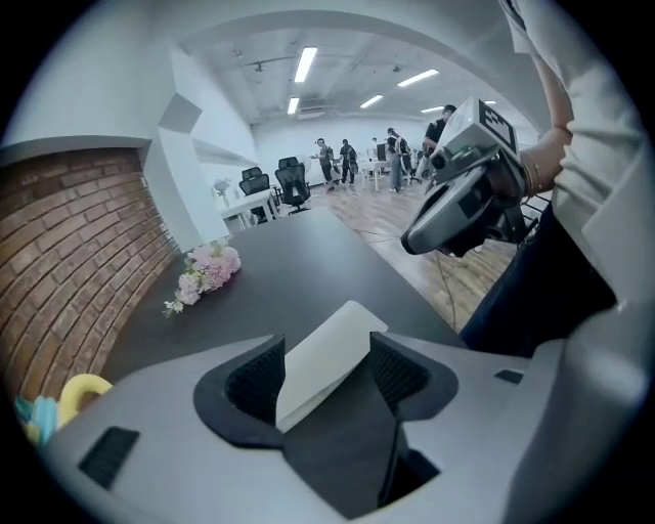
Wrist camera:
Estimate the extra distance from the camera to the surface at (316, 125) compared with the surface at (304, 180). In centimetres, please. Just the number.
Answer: 148
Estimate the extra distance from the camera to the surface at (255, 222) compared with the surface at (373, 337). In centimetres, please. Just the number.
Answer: 277
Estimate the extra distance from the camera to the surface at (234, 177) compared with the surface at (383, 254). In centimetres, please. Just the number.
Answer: 64
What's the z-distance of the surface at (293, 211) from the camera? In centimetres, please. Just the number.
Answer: 310
